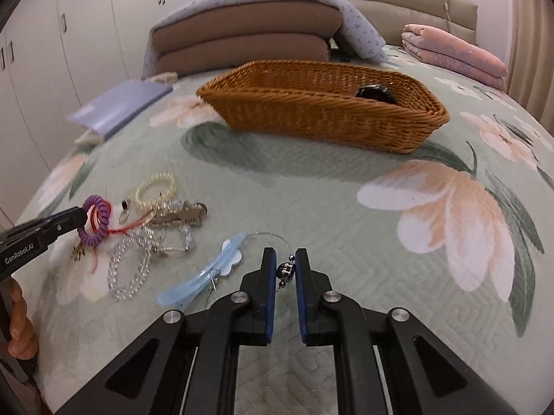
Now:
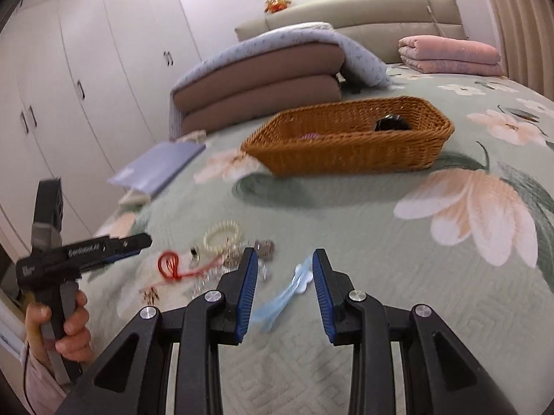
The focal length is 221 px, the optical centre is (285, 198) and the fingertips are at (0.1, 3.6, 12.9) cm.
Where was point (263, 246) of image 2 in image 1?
[192, 210]
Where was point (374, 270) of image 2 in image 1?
[320, 263]
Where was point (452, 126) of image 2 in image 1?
[447, 116]
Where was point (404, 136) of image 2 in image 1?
[388, 110]
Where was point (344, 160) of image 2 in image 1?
[310, 123]
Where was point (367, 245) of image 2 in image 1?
[316, 230]
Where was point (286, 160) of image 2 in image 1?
[244, 111]
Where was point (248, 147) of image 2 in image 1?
[205, 90]
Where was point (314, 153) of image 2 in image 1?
[277, 108]
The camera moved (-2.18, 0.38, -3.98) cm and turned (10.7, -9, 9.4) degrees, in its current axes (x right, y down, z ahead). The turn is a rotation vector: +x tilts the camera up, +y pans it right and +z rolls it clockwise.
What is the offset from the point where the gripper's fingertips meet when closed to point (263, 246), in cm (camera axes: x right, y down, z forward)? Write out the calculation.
Match in image 1: (192, 210)
Lens distortion: too large to triangulate
Depth by eye ≈ 21.3 cm
Right of the camera = (x - centre x) × depth / focal length = (263 - 285) × 21.3 / 221 = -2.1 cm
Down from the camera = (y - centre y) × depth / focal length = (246 - 198) × 21.3 / 221 = 4.6 cm
From the fingertips = (right, down, depth) - fingertips = (-2.1, 4.6, 21.3) - (0.1, 3.6, 12.9) = (-2.2, 1.0, 8.4) cm
Between the fingers? no
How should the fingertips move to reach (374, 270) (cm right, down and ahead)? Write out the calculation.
Match in image 1: (320, 263)
Lens distortion: too large to triangulate
Depth by eye ≈ 16.6 cm
Right of the camera ≈ 7.4 cm
Down from the camera ≈ 6.0 cm
From the fingertips = (right, down, depth) - fingertips = (7.4, 6.0, 16.6) - (0.1, 3.6, 12.9) = (7.3, 2.4, 3.7) cm
Between the fingers? no
